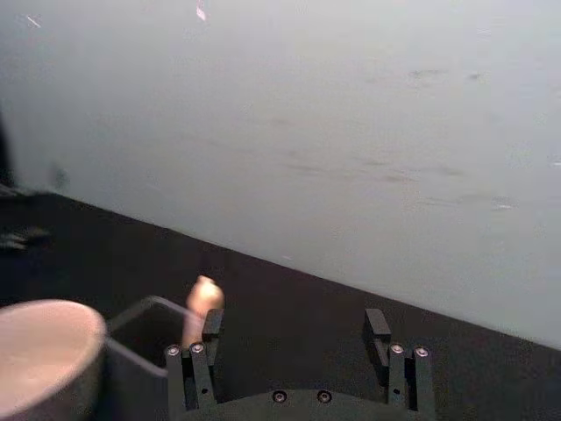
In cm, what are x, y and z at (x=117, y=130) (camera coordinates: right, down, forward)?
(-30.6, -15.3, 65.1)

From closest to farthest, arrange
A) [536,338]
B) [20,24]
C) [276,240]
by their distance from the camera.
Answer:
1. [536,338]
2. [276,240]
3. [20,24]

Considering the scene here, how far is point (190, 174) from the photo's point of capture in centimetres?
59.1

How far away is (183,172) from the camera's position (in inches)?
23.56

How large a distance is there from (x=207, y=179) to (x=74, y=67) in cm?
35.8

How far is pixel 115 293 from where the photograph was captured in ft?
1.552

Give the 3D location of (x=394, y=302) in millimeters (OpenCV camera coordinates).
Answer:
(150, 118, 445)

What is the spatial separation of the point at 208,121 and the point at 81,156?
0.378m

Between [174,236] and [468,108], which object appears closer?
[468,108]

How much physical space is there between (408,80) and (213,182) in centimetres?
33.1

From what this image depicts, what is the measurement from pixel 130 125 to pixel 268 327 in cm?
44.8

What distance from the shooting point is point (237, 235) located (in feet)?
1.911

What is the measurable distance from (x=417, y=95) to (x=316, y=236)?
0.753 feet

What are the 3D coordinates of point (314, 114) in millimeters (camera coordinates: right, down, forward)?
(45, -123, 441)

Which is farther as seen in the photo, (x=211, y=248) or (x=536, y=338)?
(x=211, y=248)

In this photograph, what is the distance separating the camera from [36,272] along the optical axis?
1.702 ft

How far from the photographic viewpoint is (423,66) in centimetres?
36.0

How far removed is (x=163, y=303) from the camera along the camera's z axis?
0.831 feet

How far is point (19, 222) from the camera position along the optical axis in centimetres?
69.4

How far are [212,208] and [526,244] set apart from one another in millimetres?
441

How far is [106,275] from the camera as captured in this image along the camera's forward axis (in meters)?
0.512

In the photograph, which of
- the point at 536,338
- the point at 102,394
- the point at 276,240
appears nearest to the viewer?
the point at 102,394

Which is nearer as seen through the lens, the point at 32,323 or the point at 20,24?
the point at 32,323
